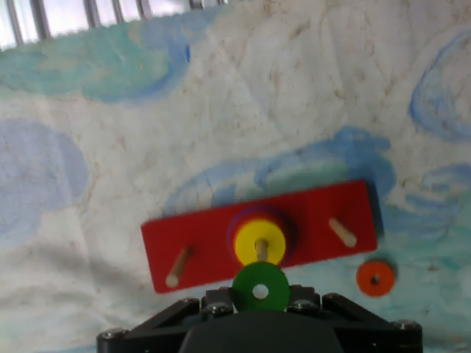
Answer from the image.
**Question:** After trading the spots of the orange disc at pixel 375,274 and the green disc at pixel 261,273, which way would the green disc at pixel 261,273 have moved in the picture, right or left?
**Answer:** Right.

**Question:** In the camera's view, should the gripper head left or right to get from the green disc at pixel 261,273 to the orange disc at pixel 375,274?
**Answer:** Right.

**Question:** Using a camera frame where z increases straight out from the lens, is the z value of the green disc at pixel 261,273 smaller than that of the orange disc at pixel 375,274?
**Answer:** Yes.

